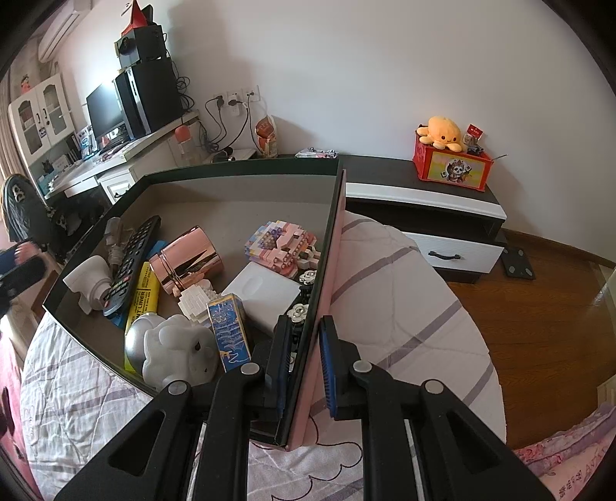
1. Give me the range from the camera to the white plush at 178,350. Give it in metres. Roughly is fine. Digits only.
0.11
2. I need to know which of pixel 507,288 and the orange plush at 442,132 is farther from the camera.
pixel 507,288
3. What's the as-the-crow-flies distance from the white plush at 178,350 to the rose-gold cup at 186,259, in metres? Roughly is fine. Digits only.
0.08
4. The black remote at 131,266 to the yellow tube at 144,296, how far, in metres? Roughly is fine. Digits only.
0.04
5. How far into the scene is pixel 132,395, counting from the camera, in metres? Roughly is fine. Digits only.
0.13
6. How much distance separates the camera from the black remote at 131,266, in metres? Roughly is fine. Digits only.
0.18
